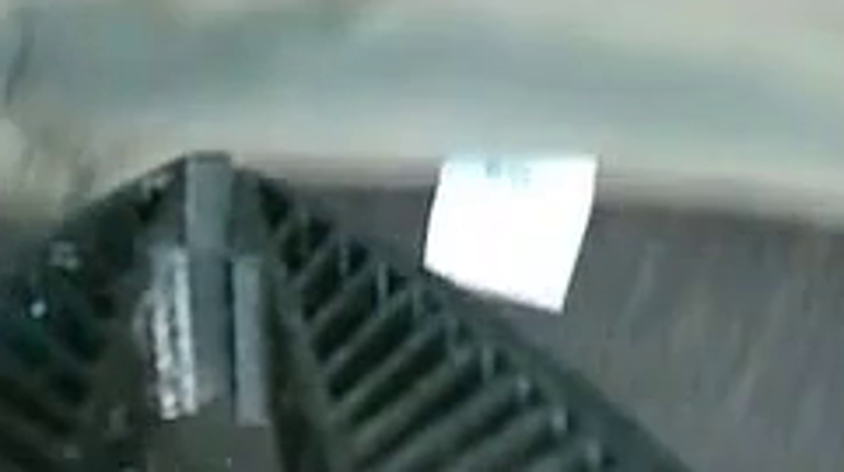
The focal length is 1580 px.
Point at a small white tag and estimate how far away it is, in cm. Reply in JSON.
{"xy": [506, 225], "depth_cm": 20.1}
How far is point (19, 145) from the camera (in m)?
0.201
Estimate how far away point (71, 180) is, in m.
0.200
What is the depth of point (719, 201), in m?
0.198
